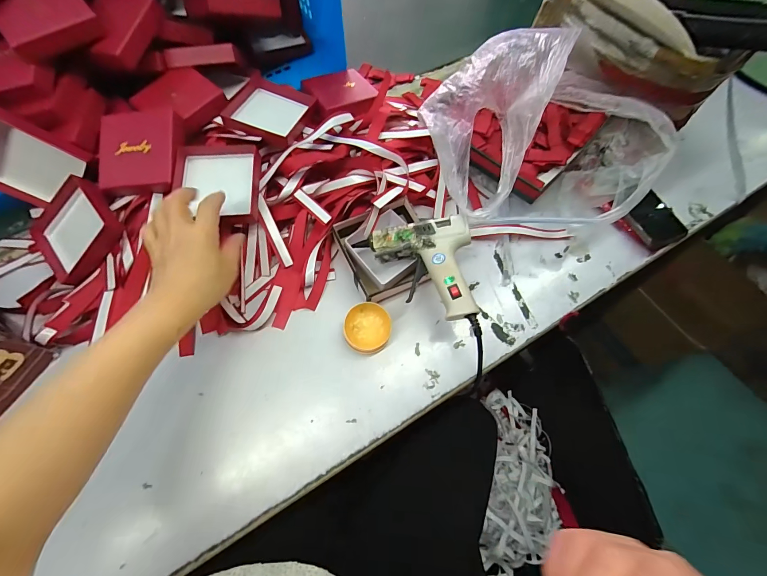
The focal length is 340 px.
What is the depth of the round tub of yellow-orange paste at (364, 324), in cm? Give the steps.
Endpoints: (367, 302), (367, 354)
True size ≈ 5.9 cm
Size in the image = 354 − 302 = 52 px
Depth = focal length × true size / size in the image = 340 × 5.9 / 52 = 38.6 cm
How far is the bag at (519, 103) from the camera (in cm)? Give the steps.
Endpoints: (425, 126), (674, 126)
True size ≈ 30.6 cm
Size in the image = 674 − 425 = 249 px
Depth = focal length × true size / size in the image = 340 × 30.6 / 249 = 41.8 cm
